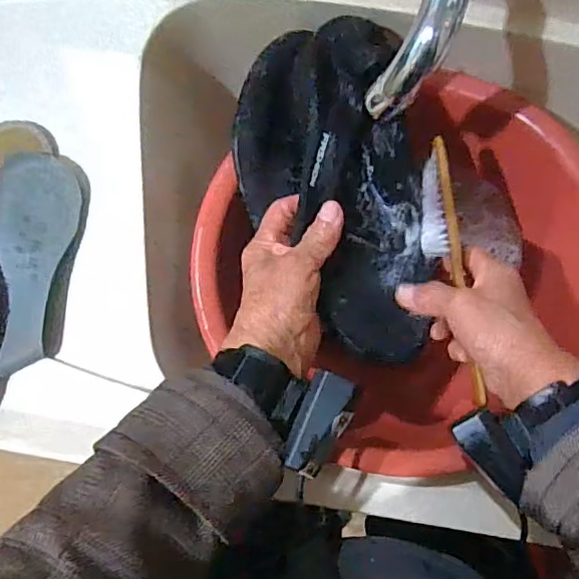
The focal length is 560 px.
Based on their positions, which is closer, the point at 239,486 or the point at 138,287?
the point at 239,486

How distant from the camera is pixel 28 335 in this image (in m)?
0.477

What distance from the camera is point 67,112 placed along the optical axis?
1.590 feet

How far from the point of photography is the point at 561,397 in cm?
32.8

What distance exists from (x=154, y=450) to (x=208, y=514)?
0.156ft

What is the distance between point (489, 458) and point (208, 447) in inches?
7.25

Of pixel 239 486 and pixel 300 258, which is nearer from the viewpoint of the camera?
pixel 239 486

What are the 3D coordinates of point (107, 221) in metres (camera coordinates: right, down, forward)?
(-0.139, -0.052, 0.476)

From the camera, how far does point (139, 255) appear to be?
0.473 metres

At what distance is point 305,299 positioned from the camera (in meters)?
0.401

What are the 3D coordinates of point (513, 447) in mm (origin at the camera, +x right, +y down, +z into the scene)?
(148, 104, 346)

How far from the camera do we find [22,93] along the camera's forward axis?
49.2 centimetres

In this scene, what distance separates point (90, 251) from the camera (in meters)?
0.478

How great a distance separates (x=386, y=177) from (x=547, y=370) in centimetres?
19.7

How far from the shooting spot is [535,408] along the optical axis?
0.335 meters

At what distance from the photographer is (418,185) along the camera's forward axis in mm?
442

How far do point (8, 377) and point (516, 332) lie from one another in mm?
392

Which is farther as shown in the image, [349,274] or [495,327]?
[349,274]

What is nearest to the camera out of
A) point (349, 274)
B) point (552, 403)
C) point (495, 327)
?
point (552, 403)

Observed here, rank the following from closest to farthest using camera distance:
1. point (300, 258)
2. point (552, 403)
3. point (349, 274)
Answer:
point (552, 403) < point (300, 258) < point (349, 274)

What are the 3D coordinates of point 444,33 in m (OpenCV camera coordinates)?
(0.090, -0.146, 0.327)

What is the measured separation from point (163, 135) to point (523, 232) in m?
0.382

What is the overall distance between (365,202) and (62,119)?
0.802 ft
